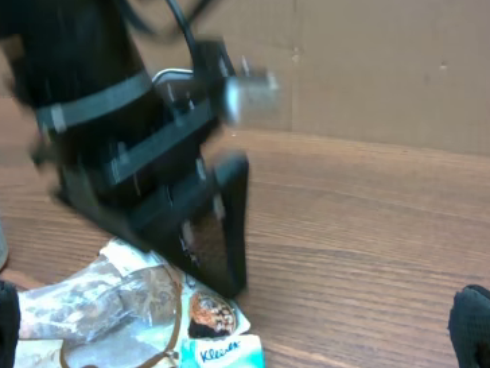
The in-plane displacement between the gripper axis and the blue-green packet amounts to 16 mm left and 158 mm down.
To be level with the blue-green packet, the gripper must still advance 114 mm.
